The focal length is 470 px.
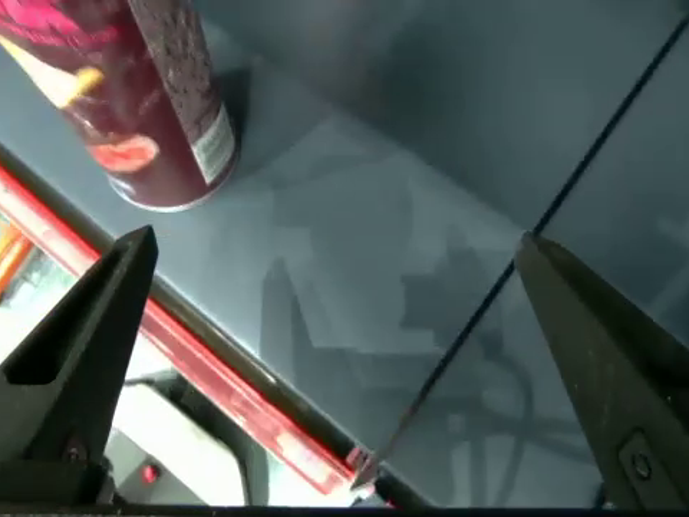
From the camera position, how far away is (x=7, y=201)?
0.801ft

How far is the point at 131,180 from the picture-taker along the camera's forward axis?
20.4 cm

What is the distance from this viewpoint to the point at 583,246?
24.0cm

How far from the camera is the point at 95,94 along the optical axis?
14.4 cm

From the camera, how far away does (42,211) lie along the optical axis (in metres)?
0.241

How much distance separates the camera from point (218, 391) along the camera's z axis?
0.224 meters

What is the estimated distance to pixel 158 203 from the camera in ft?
0.736

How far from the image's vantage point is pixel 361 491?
0.207 metres
